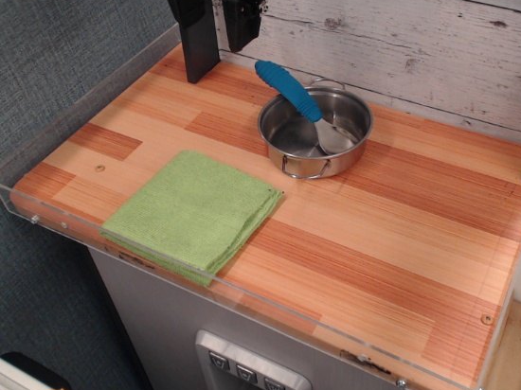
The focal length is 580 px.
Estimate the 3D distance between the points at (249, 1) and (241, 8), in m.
0.008
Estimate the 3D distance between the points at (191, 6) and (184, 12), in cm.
0.9
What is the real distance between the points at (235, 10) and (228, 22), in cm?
1.6
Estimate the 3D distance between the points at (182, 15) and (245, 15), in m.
0.069
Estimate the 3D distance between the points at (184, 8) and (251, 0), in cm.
7.6
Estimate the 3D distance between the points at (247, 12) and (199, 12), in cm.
7.4
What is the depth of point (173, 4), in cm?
44.6
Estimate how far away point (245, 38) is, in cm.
44.2
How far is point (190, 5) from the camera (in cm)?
45.7
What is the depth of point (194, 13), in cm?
46.6
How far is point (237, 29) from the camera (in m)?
0.419
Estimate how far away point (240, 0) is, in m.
0.400
